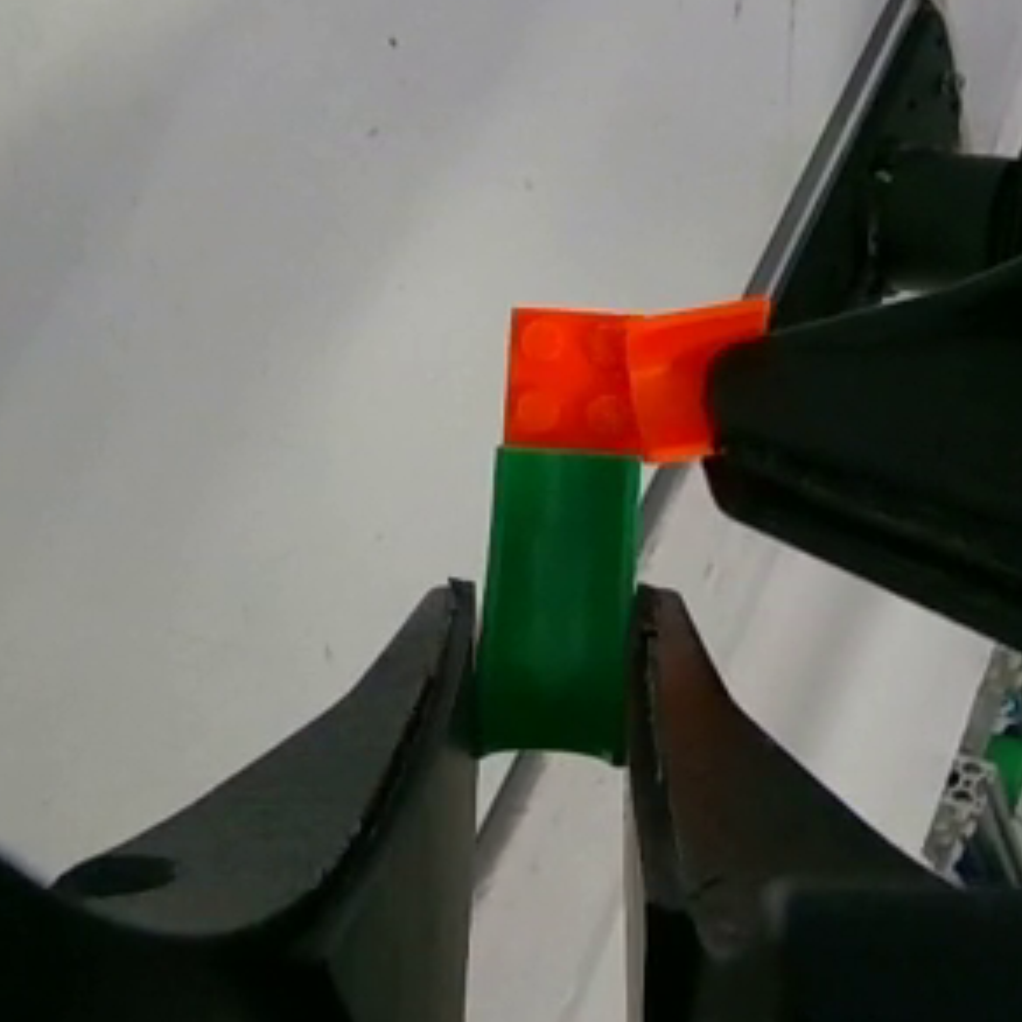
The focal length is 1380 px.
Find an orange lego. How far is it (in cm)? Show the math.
Location: (565, 379)
Endpoints: (571, 448), (578, 311)
Apparent size = sqrt((578 - 571)**2 + (448 - 311)**2) = 137 px
Actual size ~ 1.6 cm
Distance from the camera = focal length * actual size / apparent size = 1380 * 1.6 / 137 = 16.1 cm
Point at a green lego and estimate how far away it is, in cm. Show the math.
Location: (565, 509)
Endpoints: (547, 748), (567, 451)
Apparent size = sqrt((567 - 547)**2 + (748 - 451)**2) = 298 px
Actual size ~ 3.2 cm
Distance from the camera = focal length * actual size / apparent size = 1380 * 3.2 / 298 = 14.8 cm
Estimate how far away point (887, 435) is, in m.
0.140
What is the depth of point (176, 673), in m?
0.322
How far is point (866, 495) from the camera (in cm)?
14.0
